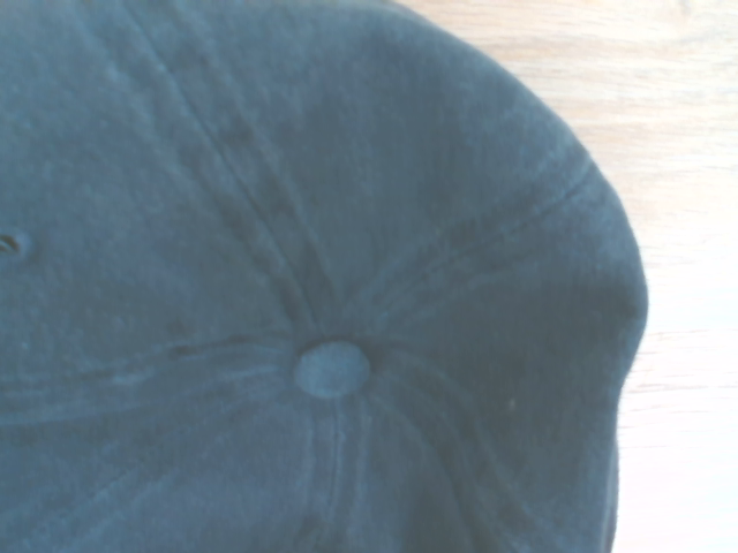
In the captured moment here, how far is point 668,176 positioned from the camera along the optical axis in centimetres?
19.0

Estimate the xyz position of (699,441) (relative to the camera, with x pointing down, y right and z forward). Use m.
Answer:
(0.048, 0.091, 0.195)

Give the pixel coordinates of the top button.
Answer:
(332, 369)

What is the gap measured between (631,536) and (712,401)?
0.142 feet

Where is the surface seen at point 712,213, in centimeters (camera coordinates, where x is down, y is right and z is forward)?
(-1.5, 9.3, 19.2)

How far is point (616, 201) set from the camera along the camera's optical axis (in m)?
0.179

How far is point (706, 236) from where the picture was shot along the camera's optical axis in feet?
0.632

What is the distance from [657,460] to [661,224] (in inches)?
2.55

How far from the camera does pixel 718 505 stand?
197 mm

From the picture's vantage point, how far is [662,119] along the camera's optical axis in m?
0.188

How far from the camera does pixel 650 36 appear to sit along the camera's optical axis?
0.186m

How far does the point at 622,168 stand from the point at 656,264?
28 mm

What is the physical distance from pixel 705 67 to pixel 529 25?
5.0 centimetres

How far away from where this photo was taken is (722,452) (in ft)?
0.645

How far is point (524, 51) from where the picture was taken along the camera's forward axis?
0.594ft
